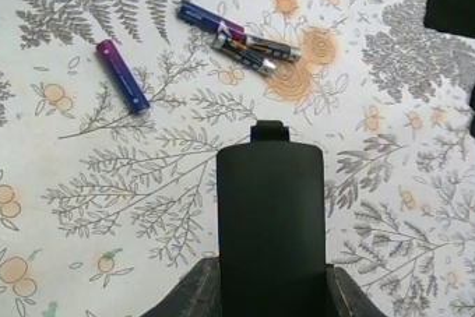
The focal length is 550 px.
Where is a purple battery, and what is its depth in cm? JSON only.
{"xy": [127, 87], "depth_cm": 29.7}
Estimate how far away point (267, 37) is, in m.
0.371
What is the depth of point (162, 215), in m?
0.298
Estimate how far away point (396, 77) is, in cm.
43.1
